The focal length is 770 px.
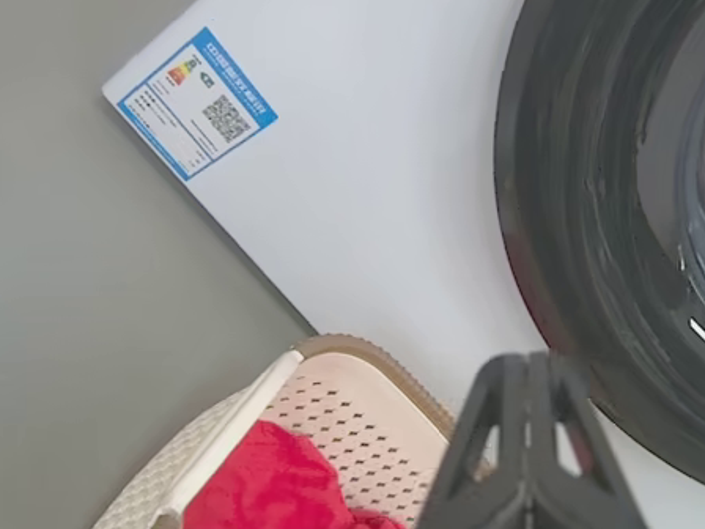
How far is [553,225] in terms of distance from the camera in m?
0.468

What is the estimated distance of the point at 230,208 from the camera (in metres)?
0.634

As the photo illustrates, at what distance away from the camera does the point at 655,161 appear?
43.2cm

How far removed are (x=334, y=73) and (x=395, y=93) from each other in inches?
1.69

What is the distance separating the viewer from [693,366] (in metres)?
0.477

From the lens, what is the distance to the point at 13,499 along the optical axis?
0.510 m

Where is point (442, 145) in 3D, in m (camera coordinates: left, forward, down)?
(-0.057, 0.504, -0.077)

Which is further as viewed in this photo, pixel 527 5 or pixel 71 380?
pixel 71 380

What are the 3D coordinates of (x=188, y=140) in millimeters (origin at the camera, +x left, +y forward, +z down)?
(118, 614, -91)

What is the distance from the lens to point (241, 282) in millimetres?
666

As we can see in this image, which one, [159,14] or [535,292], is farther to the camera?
[159,14]

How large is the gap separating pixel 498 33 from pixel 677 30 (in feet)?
0.341

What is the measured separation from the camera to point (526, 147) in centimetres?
44.5

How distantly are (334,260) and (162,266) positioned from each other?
0.125 meters

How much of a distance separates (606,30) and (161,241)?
38.1 cm

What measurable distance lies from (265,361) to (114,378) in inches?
4.55

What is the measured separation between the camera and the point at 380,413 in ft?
1.855

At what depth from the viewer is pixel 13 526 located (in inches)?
19.86

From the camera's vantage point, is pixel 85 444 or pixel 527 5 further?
pixel 85 444

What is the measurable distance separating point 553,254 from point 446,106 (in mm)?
114

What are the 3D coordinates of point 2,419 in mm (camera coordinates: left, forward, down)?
(206, 523, 94)
